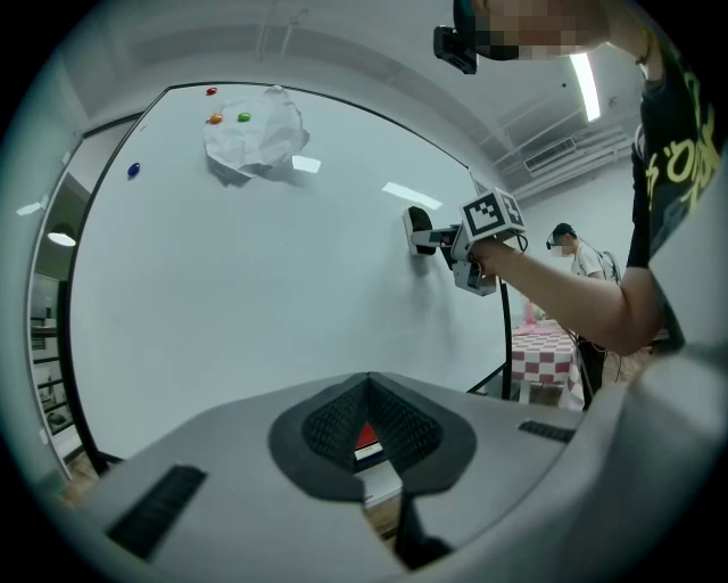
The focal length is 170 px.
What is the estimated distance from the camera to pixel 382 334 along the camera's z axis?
0.985 feet

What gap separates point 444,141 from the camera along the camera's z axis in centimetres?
144.2

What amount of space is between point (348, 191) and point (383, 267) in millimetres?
167

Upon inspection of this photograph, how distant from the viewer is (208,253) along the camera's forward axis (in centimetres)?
18.7

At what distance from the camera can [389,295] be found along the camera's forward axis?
32.0cm

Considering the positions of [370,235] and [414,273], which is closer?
[370,235]

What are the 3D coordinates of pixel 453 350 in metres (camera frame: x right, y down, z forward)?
(0.218, 0.142, 0.385)

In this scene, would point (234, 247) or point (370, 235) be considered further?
point (370, 235)

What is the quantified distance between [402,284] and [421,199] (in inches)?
10.16

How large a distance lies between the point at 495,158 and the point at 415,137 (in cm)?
305.2

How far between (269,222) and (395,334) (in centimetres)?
28.8

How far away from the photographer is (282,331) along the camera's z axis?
22.5 cm

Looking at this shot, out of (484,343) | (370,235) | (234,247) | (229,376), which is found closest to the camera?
(229,376)

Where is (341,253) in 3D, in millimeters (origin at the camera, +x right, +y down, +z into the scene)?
(-39, -68, 286)

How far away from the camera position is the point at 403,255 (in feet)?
1.153

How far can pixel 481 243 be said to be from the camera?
0.239 meters

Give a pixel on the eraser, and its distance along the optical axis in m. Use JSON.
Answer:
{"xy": [419, 218], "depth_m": 0.353}

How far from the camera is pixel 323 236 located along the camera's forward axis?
274 millimetres
